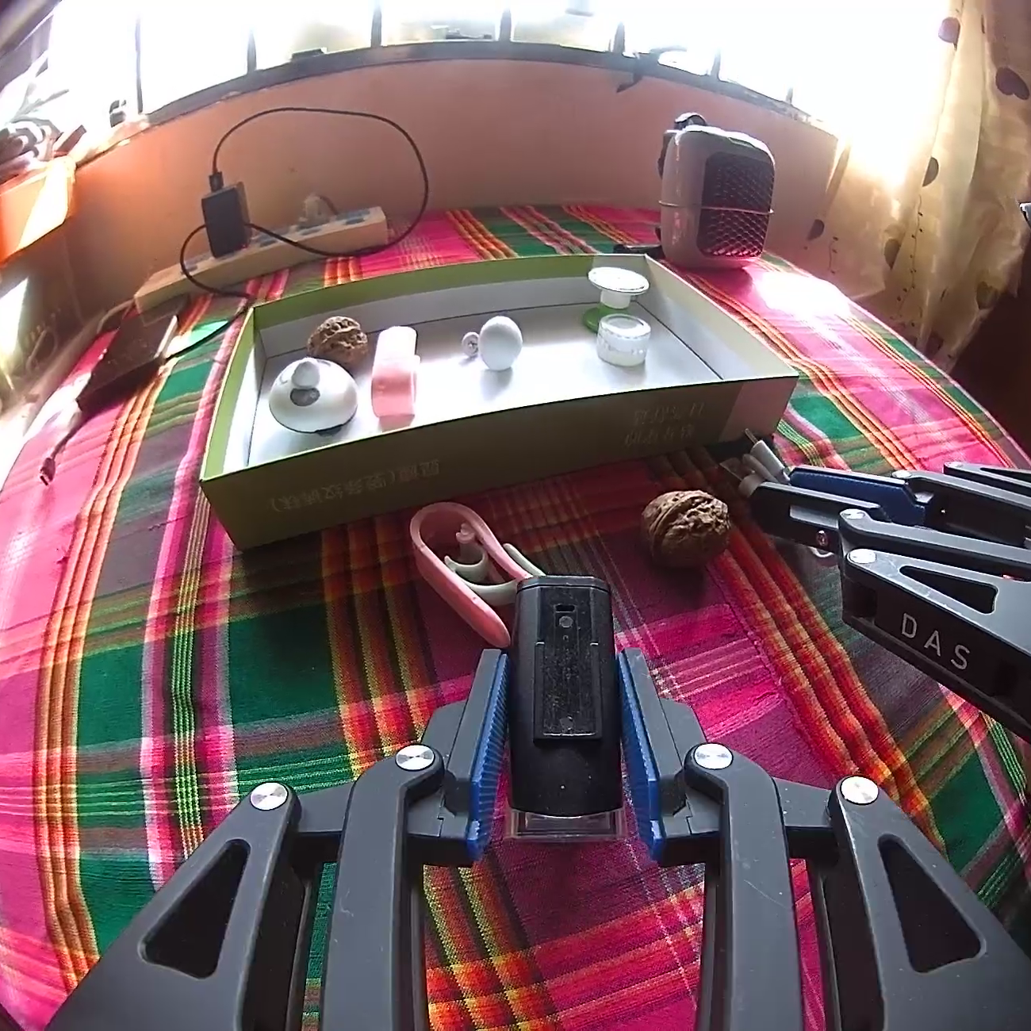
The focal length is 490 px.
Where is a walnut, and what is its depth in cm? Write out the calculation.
Pixel: (685, 524)
Edges: (641, 528), (730, 528)
Size in the image = 730 - 641 = 89 px
True size ≈ 2.9 cm
Distance = focal length × true size / size in the image = 490 × 2.9 / 89 = 16.0 cm
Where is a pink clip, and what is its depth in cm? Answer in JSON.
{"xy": [438, 524], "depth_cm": 15.0}
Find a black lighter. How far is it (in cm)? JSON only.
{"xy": [561, 699], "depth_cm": 10.4}
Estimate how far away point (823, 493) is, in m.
0.145
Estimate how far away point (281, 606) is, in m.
0.142
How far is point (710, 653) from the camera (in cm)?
14.5
